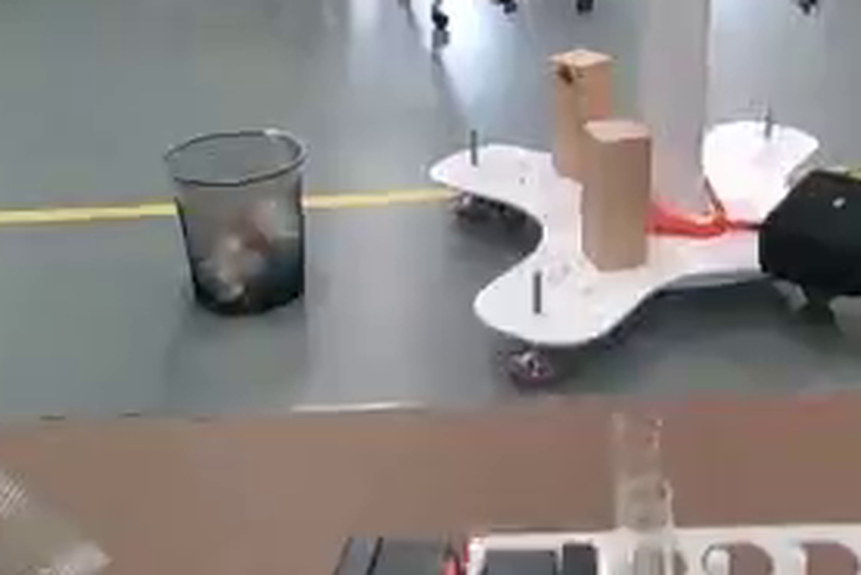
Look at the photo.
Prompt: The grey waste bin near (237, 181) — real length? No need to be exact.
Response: 1 ft

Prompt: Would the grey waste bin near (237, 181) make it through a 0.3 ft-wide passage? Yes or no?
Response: No

